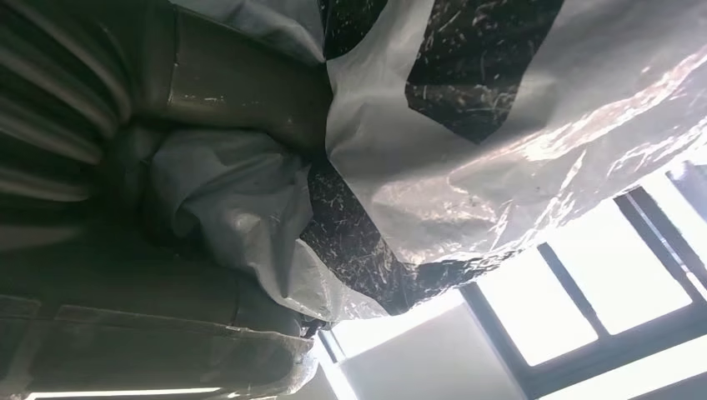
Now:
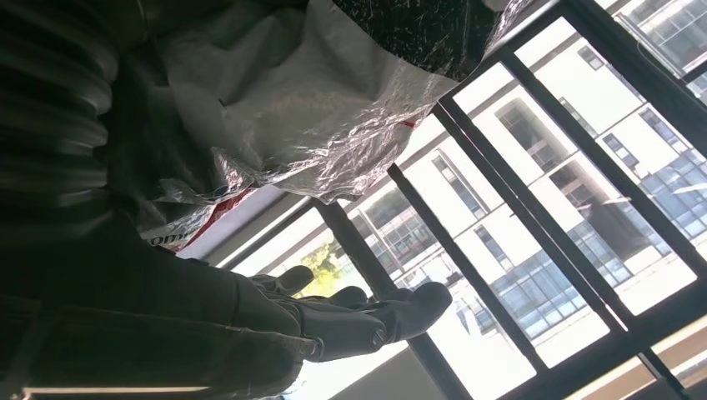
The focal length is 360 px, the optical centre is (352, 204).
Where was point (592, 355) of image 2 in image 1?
[665, 326]
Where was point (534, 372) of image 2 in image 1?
[595, 337]
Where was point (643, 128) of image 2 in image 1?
out of view
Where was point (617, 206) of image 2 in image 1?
out of view
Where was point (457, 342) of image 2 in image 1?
[512, 301]
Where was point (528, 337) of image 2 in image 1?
[592, 302]
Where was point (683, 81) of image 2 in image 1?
out of view
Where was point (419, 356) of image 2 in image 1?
[474, 311]
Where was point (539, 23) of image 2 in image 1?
out of view
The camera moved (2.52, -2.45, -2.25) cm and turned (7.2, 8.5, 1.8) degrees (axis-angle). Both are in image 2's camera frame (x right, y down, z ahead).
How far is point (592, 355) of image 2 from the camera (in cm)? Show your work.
Same point in image 1: (665, 326)
Lens distortion: small
Without the rotation = (665, 326) rotated by (-7.2, -8.5, -1.8) degrees = (597, 354)
Shift in x = 597 - 592 = 5 px, too small to triangulate
Estimated depth: about 247.0 cm
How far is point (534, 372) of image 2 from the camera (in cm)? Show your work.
Same point in image 1: (595, 337)
Lens distortion: small
Without the rotation = (595, 337) rotated by (-7.2, -8.5, -1.8) degrees = (538, 370)
Shift in x = 538 - 534 = 4 px, too small to triangulate
Estimated depth: about 259.9 cm
